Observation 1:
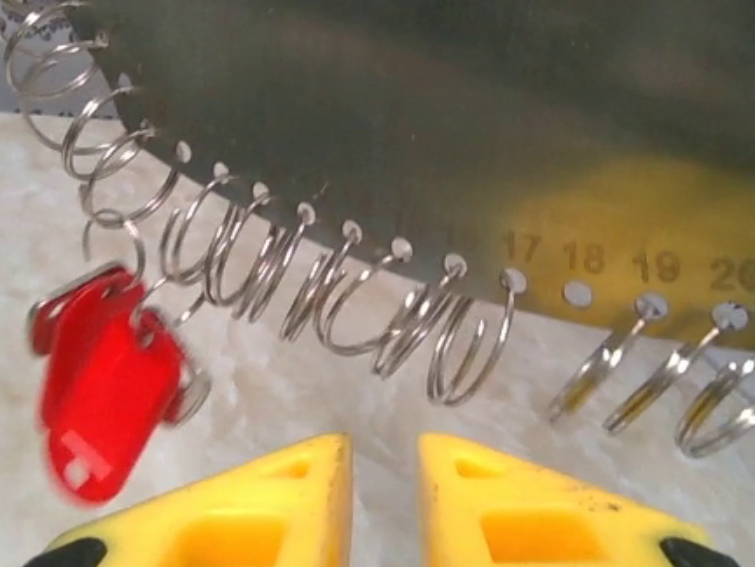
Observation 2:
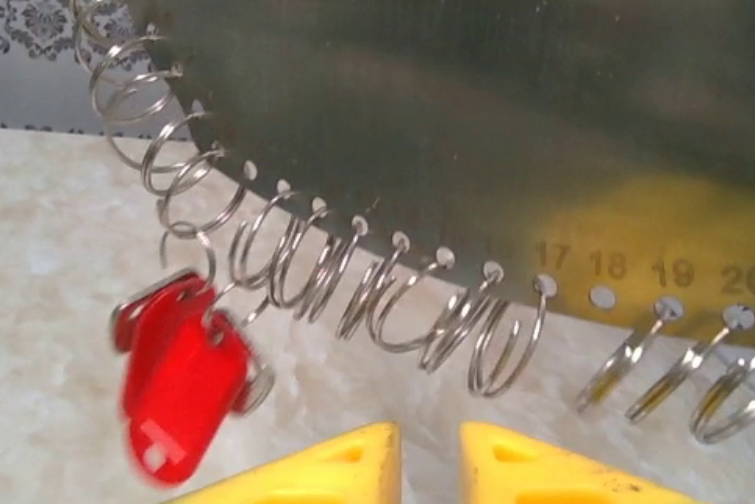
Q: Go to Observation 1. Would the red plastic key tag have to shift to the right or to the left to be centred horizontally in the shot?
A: right
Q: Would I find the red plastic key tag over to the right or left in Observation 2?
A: left
